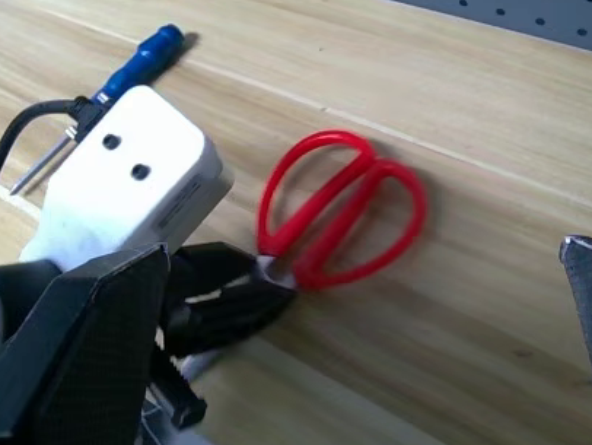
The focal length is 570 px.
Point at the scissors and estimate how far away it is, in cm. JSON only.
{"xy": [369, 169], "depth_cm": 30.9}
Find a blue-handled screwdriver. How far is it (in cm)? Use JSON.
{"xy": [155, 53], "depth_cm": 38.8}
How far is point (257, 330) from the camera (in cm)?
28.2
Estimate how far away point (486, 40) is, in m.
0.355
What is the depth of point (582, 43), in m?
0.334
